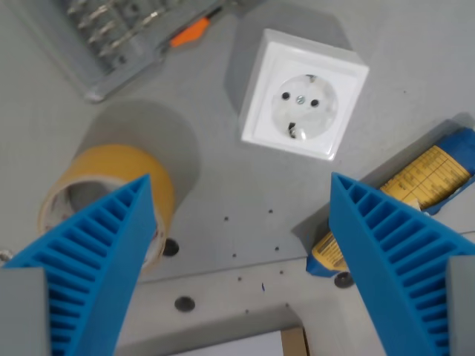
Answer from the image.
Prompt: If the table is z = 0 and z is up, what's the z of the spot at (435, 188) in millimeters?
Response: 30

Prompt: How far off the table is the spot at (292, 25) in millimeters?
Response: 0

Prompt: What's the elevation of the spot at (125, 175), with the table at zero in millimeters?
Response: 44

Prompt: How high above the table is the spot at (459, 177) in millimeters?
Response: 31

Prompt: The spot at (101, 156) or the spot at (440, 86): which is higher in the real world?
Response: spot at (101, 156)

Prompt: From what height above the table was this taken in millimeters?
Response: 308

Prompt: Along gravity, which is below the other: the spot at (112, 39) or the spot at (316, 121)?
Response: spot at (112, 39)

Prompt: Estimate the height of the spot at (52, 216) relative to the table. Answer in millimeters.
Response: 34

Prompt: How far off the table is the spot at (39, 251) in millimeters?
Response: 224

